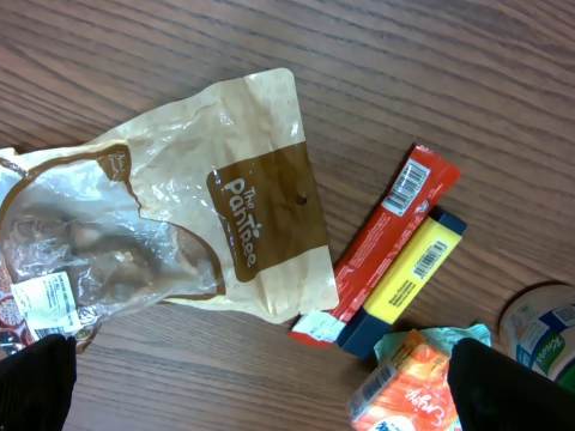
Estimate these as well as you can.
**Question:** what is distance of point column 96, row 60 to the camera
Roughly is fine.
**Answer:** Maybe 21 cm.

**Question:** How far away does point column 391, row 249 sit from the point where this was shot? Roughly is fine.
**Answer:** Estimated at 25 cm.

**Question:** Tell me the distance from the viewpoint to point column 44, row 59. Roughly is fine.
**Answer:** Around 21 cm.

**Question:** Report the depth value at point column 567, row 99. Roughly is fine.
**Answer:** Roughly 23 cm from the viewpoint.

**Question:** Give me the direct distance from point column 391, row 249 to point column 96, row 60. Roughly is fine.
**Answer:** Around 21 cm, point to point.

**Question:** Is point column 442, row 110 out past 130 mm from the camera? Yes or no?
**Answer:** yes

